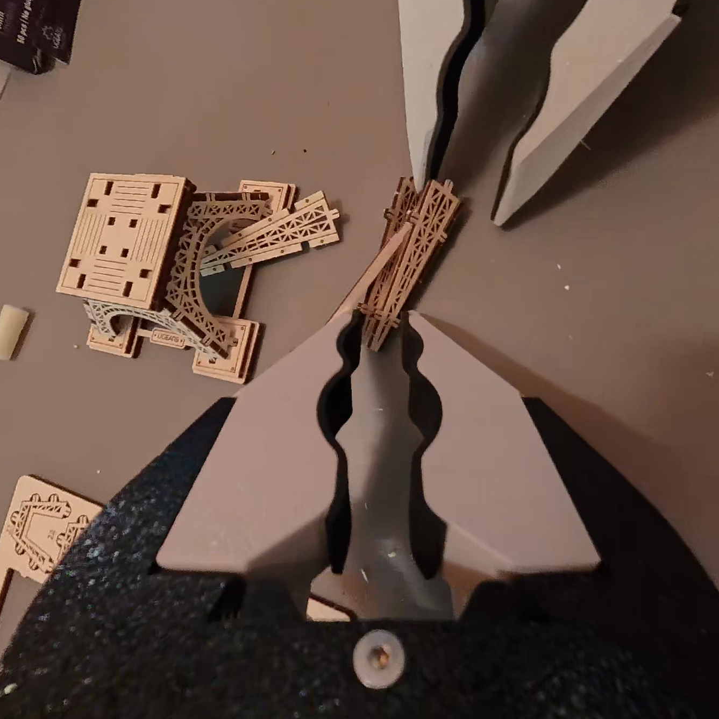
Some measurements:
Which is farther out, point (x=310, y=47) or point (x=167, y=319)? point (x=310, y=47)
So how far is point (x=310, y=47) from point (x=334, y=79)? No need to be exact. 0.02 m
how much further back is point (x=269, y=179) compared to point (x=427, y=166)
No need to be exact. 0.05 m
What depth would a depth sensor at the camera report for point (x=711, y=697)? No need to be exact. 0.05 m
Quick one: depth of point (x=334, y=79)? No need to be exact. 0.18 m
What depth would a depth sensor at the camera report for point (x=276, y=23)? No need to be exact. 0.20 m
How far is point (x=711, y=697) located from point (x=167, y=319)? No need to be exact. 0.17 m
